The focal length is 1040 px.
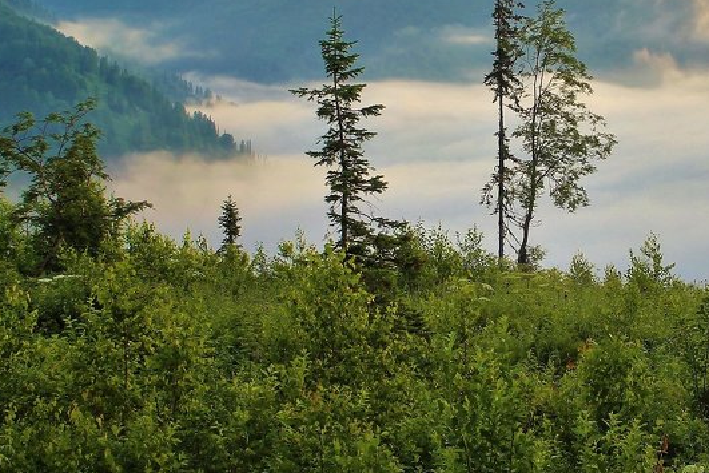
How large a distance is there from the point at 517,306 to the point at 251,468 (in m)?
11.2

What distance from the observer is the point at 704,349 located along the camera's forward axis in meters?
16.1

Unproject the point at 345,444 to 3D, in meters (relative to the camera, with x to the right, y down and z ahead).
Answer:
(-0.07, 2.17, 11.40)

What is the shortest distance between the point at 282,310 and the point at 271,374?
543 centimetres

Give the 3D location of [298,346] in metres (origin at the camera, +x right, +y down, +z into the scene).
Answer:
(-0.73, 1.48, 14.66)

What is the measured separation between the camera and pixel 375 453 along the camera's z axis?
416 inches

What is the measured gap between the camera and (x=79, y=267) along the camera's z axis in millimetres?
22254

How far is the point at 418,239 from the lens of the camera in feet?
90.7

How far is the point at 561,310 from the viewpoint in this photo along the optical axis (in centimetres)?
2153

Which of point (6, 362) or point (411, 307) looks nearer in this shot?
point (6, 362)

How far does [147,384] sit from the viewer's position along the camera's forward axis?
13218mm

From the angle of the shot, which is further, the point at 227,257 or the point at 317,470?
the point at 227,257

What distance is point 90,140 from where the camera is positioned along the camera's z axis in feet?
98.3

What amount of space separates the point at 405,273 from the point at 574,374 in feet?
40.6

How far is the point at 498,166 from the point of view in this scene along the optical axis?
40.4 m

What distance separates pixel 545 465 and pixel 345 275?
3764 mm

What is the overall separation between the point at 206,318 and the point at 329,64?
9215 millimetres

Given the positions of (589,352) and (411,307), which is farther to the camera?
(411,307)

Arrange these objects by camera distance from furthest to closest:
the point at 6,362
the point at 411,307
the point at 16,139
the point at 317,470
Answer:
1. the point at 16,139
2. the point at 411,307
3. the point at 6,362
4. the point at 317,470

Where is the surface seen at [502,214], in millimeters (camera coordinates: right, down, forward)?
(5907, -865, 41265)

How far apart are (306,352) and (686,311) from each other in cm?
1030

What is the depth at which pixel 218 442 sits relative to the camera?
12.4m

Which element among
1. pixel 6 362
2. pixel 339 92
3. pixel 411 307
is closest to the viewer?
pixel 6 362
